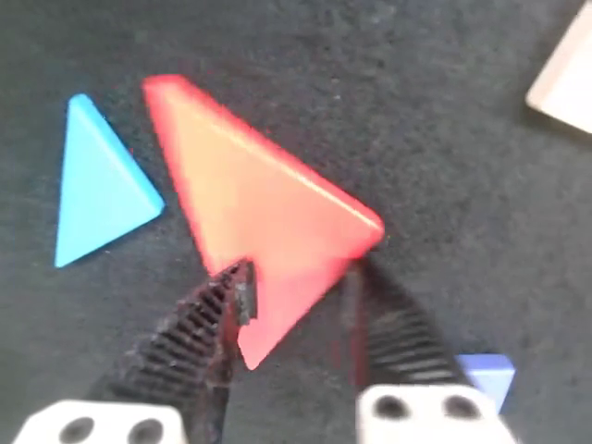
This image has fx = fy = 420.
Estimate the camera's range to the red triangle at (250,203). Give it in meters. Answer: It's 0.115 meters away.
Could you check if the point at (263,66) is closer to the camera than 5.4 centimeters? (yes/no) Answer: no
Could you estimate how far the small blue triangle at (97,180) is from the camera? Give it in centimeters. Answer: About 11.5 centimeters from the camera.
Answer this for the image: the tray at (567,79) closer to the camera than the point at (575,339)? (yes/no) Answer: yes
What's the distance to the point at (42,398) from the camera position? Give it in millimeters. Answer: 168 millimeters, roughly.
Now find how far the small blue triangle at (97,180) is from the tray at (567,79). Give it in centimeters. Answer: Looks like 12.1 centimeters.
